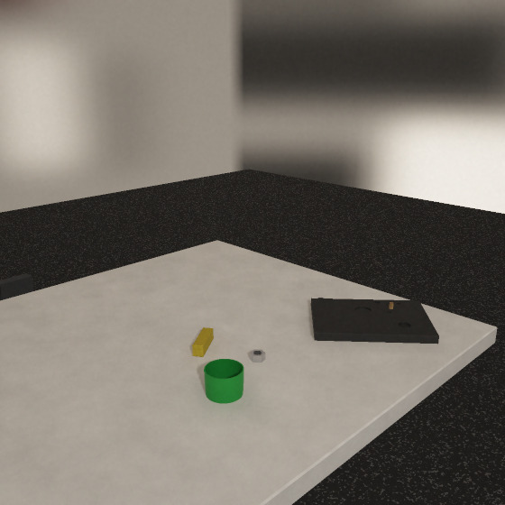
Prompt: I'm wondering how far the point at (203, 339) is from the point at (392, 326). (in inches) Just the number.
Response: 11.3

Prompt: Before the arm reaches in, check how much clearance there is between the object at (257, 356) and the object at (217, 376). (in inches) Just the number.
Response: 2.4

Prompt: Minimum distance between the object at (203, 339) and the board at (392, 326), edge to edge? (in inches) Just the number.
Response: 5.9

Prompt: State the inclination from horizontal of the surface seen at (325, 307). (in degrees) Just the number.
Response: 0

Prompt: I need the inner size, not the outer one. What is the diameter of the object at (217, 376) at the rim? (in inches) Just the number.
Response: 1.8

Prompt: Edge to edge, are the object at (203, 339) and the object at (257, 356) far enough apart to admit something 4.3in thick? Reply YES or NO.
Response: NO

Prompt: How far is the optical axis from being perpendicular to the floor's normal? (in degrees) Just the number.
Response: 18

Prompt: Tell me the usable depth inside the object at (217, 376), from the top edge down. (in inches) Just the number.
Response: 1.0

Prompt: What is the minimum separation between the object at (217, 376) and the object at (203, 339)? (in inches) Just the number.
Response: 2.8

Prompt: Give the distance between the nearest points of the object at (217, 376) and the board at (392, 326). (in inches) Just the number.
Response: 6.5

